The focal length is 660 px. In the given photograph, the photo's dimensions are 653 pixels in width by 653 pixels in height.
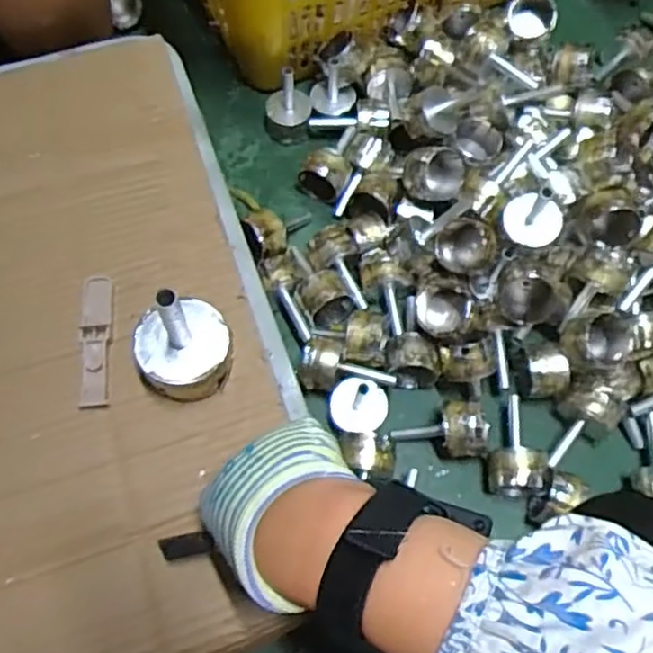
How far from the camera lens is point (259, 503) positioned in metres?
0.311

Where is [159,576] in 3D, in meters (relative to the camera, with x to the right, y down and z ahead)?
(-0.105, 0.157, 0.413)

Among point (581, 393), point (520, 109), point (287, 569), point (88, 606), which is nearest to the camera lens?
point (287, 569)

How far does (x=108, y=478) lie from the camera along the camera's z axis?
445mm

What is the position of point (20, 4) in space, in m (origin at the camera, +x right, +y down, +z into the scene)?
(-0.267, -0.281, 0.572)

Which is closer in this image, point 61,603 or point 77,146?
point 61,603

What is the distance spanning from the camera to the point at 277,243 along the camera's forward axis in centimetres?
80.1

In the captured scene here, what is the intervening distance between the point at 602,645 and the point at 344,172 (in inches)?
27.54

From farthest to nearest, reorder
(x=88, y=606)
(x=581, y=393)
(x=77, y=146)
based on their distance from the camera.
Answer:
1. (x=581, y=393)
2. (x=77, y=146)
3. (x=88, y=606)

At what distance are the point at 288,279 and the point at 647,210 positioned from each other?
44.9 centimetres

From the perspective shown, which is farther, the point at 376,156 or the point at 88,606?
the point at 376,156

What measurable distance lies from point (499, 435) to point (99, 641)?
50.5cm

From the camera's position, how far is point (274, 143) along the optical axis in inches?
36.85

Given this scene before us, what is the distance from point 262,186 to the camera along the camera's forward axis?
36.04 inches

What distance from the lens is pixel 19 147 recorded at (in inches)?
23.10

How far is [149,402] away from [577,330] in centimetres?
47.1

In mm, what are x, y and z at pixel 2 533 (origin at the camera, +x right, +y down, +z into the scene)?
(-212, 136, 429)

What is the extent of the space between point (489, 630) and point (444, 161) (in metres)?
0.649

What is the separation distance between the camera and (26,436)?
0.455m

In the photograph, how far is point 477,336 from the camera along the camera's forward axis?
742mm

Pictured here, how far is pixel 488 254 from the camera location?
0.739 m

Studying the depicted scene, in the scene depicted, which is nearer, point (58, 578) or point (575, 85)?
point (58, 578)

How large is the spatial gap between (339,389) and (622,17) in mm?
773
